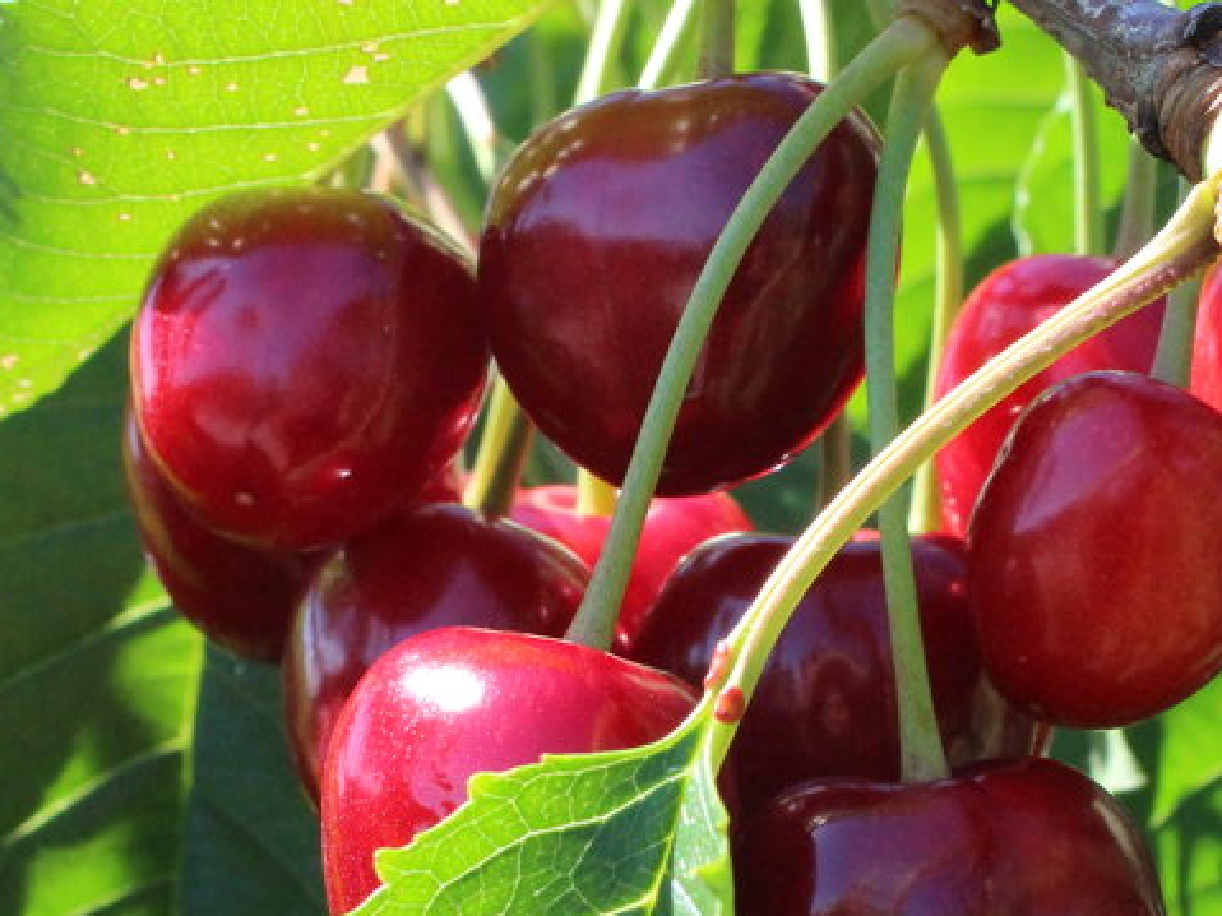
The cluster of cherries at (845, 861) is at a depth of 0.193 metres.
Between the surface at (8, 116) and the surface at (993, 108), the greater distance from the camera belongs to the surface at (993, 108).
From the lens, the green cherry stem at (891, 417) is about 0.204 metres away.
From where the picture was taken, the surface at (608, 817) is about 0.186 metres away.
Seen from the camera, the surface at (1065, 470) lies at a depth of 0.198 metres.
